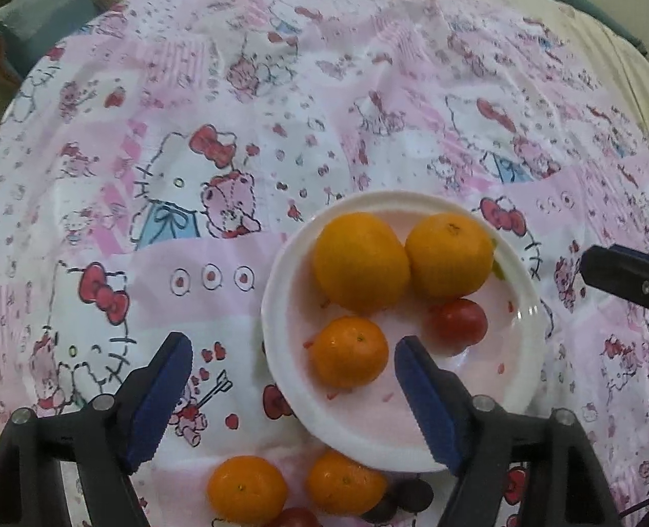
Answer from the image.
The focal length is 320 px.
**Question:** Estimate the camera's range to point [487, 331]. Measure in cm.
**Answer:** 20.8 centimeters

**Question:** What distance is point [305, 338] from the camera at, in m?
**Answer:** 0.195 meters

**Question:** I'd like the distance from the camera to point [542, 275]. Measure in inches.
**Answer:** 8.8 inches

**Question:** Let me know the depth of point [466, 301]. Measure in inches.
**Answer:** 7.8 inches

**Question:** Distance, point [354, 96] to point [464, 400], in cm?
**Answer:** 29.7 centimeters

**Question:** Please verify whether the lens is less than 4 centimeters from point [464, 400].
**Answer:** No

